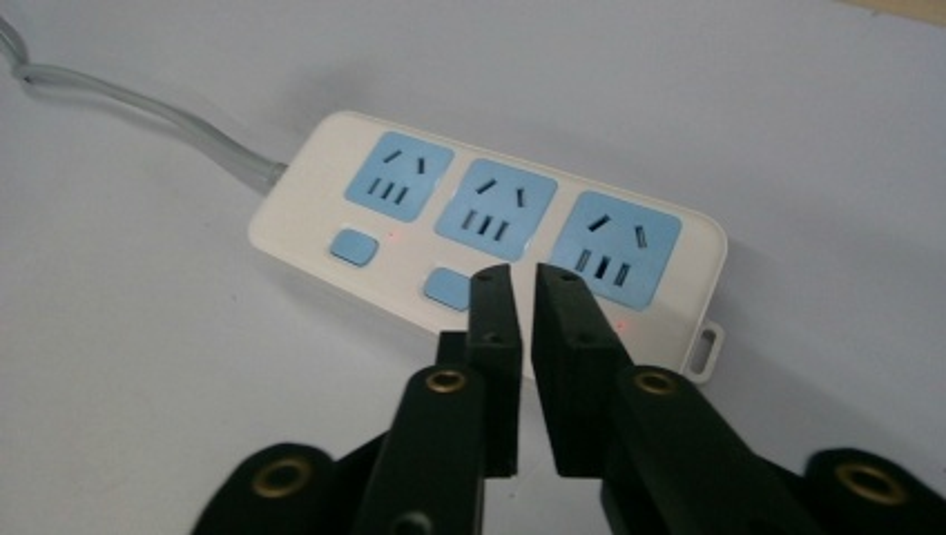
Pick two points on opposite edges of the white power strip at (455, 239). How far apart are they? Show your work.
Physical span ~ 16.0 cm
Endpoints: (275, 187), (704, 311)
Span in the image = sqrt((704 - 275)**2 + (311 - 187)**2) = 447 px
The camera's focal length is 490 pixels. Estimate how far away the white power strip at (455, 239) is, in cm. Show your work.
Depth = focal length * physical span / span in the image = 490 * 16.0 / 447 = 17.5 cm
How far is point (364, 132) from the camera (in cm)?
19.5
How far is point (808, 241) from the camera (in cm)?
16.7
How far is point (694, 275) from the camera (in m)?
0.14
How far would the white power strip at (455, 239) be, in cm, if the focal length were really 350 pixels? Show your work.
Depth = focal length * physical span / span in the image = 350 * 16.0 / 447 = 12.5 cm
